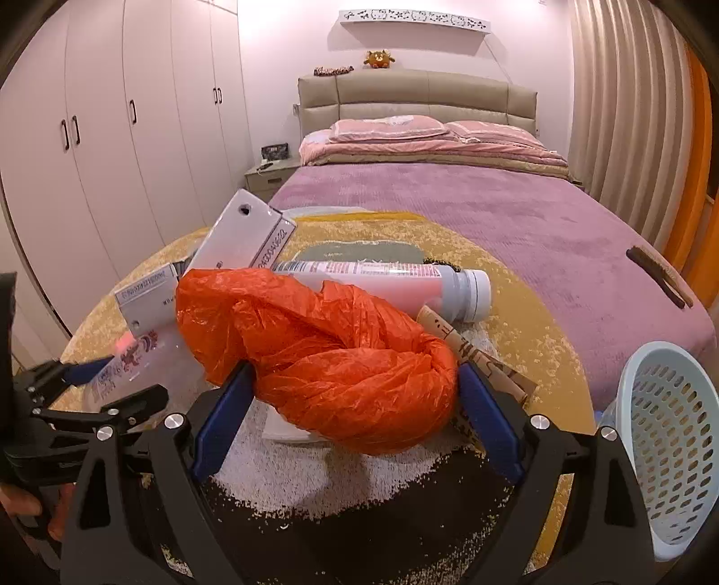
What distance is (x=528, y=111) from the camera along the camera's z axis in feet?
5.15

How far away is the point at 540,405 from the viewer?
0.14 meters

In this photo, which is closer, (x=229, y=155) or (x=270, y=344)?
(x=270, y=344)

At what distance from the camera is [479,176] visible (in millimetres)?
1179

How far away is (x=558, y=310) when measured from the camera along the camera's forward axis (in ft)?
1.53

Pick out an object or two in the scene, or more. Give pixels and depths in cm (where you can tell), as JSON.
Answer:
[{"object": "brown paper wrapper", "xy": [477, 360]}, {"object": "crumpled orange plastic bag", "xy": [342, 360], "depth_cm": 10.0}, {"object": "bed", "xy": [472, 216], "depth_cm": 80.7}, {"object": "grey cap", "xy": [477, 295], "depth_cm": 18.4}, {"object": "pale blue perforated basket", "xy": [670, 450]}]

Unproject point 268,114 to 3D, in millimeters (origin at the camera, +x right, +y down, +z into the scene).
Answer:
(-761, -1486, 1866)

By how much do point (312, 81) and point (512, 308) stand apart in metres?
2.11

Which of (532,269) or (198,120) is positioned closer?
(532,269)

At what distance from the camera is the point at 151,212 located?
3.324 ft

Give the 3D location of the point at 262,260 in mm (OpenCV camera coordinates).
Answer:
(-48, -16, 130)

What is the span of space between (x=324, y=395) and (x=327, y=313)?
3.3 cm

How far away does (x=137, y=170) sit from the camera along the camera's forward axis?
858mm

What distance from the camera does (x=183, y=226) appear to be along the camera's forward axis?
128.2cm

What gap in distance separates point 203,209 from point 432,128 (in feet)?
4.77

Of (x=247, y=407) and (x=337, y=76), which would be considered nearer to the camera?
(x=247, y=407)

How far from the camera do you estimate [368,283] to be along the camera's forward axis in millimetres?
182
